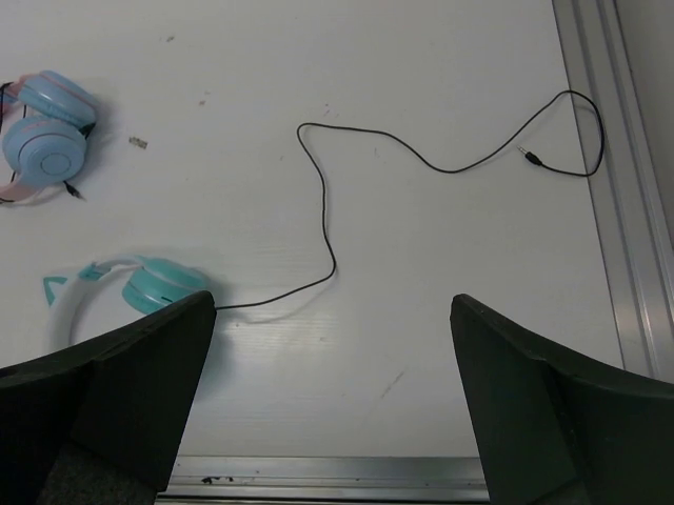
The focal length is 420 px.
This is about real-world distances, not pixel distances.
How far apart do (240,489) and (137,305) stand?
218 millimetres

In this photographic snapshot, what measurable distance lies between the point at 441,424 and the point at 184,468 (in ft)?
0.907

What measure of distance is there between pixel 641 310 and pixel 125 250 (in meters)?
0.590

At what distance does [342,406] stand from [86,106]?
493mm

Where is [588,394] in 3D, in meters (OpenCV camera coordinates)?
(0.039, 0.023, 0.065)

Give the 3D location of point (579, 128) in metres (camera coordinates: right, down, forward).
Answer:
(0.275, -0.143, 0.483)

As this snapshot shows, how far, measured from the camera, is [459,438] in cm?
41.1

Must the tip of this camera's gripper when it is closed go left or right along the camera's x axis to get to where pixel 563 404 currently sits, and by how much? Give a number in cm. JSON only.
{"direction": "right", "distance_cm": 4.4}

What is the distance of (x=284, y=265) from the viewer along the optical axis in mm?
479

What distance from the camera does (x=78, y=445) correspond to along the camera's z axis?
7.6 centimetres

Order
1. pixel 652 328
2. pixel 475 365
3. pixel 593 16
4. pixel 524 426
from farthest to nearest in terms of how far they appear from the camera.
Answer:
pixel 593 16 → pixel 652 328 → pixel 475 365 → pixel 524 426

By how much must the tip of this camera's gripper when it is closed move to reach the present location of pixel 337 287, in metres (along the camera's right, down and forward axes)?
(-0.004, 0.024, 0.316)

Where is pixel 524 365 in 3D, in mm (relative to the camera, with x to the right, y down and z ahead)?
(38, 25, 88)

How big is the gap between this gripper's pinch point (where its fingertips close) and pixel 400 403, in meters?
0.316

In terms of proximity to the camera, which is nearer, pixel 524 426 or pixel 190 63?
pixel 524 426

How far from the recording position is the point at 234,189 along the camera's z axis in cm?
51.2

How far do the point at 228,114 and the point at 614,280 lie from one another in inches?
19.67

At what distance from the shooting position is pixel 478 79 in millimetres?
509

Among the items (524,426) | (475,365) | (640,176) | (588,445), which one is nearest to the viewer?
(588,445)

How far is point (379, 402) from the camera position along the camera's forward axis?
0.429 meters

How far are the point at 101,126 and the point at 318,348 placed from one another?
1.413ft

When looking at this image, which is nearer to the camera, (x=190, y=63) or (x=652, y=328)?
(x=652, y=328)

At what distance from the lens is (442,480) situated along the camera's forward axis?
404 mm

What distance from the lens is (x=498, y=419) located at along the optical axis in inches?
4.05

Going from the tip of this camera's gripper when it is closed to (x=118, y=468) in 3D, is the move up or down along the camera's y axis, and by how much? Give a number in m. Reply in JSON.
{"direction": "down", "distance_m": 0.029}

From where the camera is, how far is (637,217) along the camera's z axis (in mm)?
451

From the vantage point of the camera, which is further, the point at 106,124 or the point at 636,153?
the point at 106,124
